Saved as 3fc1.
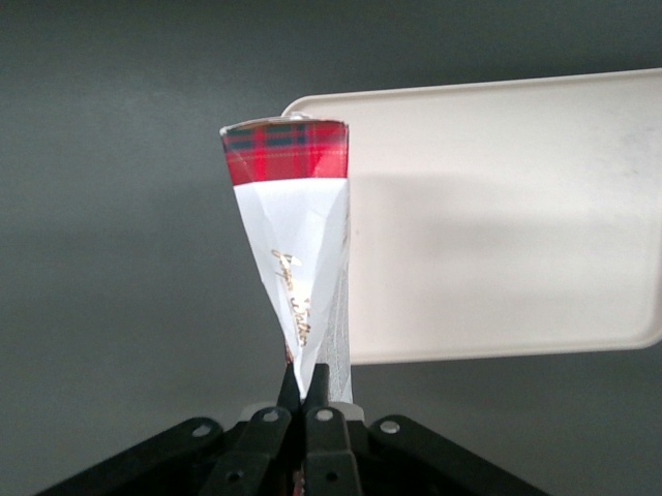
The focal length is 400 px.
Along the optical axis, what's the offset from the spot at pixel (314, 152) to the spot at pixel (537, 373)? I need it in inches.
I'd say 11.3 inches.
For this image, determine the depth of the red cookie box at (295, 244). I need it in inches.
About 5.4 inches.
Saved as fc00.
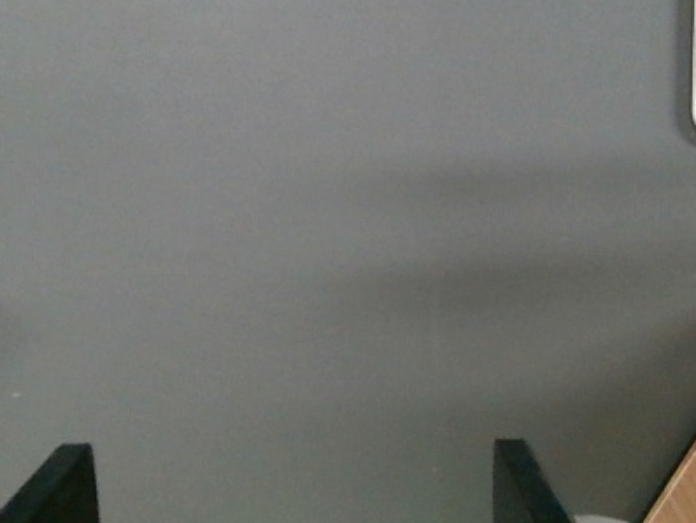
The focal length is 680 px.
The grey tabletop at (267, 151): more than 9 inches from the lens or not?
Yes.
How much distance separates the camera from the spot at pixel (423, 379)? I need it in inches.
That's 24.1 inches.
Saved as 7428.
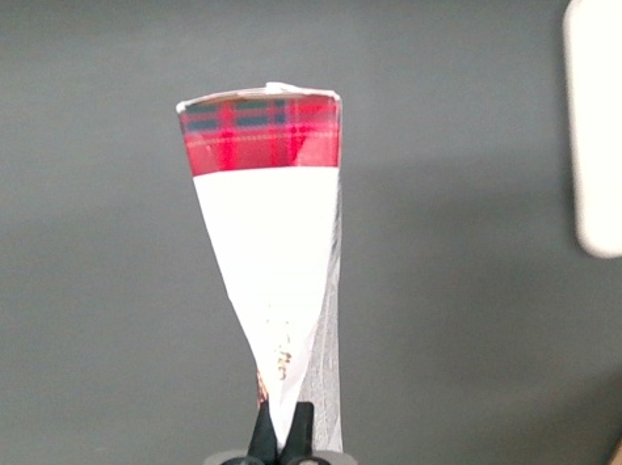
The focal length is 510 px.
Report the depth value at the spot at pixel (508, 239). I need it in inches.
I'd say 20.9 inches.
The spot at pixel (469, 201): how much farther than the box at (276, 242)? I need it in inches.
Roughly 15.2 inches farther from the camera.
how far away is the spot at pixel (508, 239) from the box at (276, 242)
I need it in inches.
Approximately 17.7 inches.
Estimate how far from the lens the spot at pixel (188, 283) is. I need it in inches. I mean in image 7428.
The depth is 22.4 inches.
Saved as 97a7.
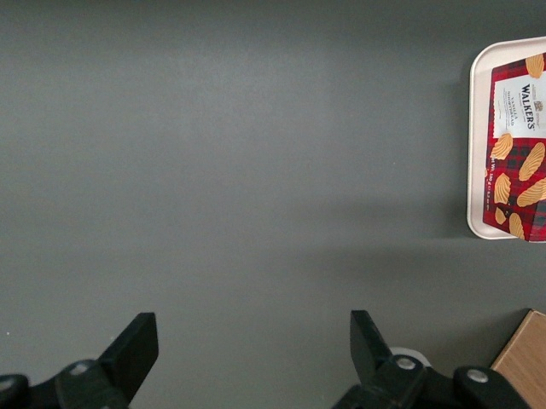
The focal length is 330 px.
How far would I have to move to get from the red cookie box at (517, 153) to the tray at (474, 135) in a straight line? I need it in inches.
Around 2.4 inches.
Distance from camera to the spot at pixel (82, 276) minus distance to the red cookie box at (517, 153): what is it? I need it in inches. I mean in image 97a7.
Roughly 6.1 inches farther from the camera.
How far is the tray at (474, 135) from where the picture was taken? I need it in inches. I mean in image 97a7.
18.0 inches or so.
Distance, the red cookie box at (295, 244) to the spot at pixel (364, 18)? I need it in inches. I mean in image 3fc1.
11.8 inches or so.
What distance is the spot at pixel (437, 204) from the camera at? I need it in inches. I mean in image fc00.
Close to 21.9 inches.
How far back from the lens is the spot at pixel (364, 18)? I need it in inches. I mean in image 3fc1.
The spot at pixel (364, 18) sits about 13.9 inches away.
